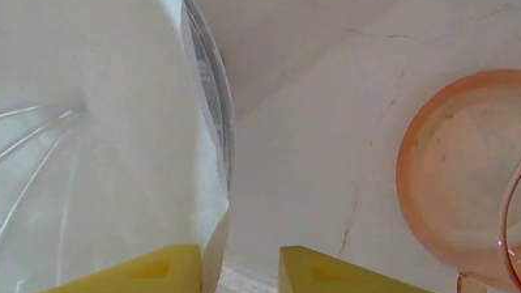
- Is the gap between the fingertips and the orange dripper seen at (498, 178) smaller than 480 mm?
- Yes
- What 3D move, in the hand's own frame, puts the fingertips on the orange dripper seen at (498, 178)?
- Right 135 mm, down 90 mm, forward 148 mm
